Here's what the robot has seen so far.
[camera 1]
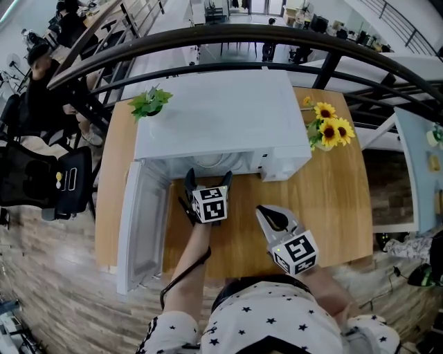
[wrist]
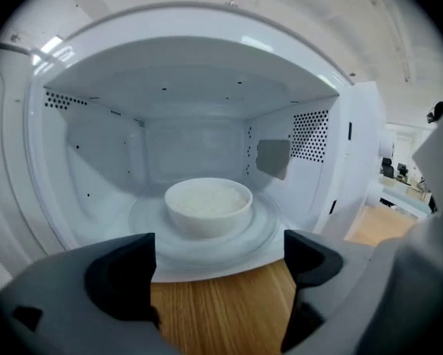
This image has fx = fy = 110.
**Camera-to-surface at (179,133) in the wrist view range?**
0.281 m

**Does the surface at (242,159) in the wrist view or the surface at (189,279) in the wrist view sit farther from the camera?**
the surface at (242,159) in the wrist view

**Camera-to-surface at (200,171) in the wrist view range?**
0.330 m

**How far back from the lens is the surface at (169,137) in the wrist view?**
0.277 m

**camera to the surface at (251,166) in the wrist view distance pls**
0.305 m

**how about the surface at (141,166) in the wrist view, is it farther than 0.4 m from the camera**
no

